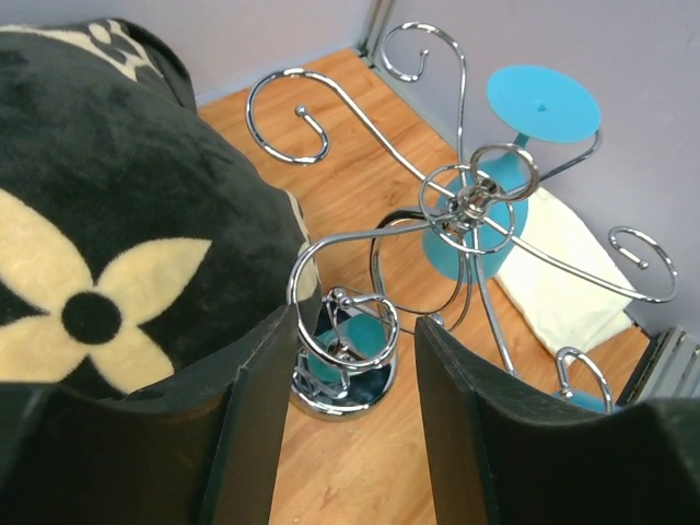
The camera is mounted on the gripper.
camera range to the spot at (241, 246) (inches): 13
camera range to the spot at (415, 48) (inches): 30
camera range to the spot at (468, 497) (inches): 3
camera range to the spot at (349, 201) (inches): 24
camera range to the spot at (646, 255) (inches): 26
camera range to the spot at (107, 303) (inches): 11
